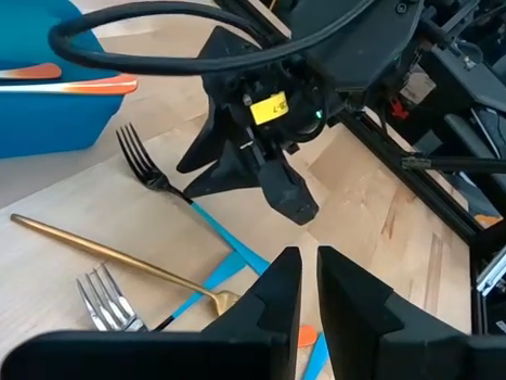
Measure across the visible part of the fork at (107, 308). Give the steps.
Real size ≈ 2.6 cm
Edge pixels: (91, 319), (124, 297)
Size in the image = √((124 − 91)² + (319 − 297)²) = 40 px
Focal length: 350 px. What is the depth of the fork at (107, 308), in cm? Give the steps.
Distance from the camera = focal length × real size / size in the image = 350 × 2.6 / 40 = 22.8 cm
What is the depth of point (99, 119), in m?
0.283
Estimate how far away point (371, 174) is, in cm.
59.5
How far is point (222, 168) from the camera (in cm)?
29.6
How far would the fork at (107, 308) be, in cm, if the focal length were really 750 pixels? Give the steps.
Distance from the camera = focal length × real size / size in the image = 750 × 2.6 / 40 = 48.8 cm
